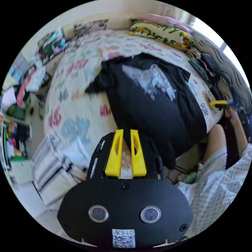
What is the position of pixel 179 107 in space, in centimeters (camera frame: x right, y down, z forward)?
(31.7, -12.7, 37.0)

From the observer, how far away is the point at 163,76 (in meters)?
0.40

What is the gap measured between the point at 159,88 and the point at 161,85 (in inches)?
1.31

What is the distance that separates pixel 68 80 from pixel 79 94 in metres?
0.23

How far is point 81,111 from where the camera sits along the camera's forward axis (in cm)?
34.6

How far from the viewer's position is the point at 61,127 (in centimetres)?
32.4

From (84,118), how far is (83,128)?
5.2 centimetres

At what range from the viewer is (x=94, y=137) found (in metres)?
0.32

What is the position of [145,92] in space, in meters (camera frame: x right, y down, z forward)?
(0.094, -0.190, 0.355)

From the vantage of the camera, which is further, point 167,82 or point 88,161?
point 167,82

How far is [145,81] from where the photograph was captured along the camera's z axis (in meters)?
0.38

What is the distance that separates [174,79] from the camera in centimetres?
39.6

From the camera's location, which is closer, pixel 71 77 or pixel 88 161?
pixel 88 161

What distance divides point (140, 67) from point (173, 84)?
0.836 feet

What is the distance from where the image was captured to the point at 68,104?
0.35 metres

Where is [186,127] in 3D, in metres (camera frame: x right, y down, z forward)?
(0.343, -0.010, 0.351)

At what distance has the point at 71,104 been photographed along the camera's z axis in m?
0.35

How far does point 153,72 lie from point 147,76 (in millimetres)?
74

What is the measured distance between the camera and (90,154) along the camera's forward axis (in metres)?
0.30

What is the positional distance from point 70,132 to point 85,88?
10.69 inches
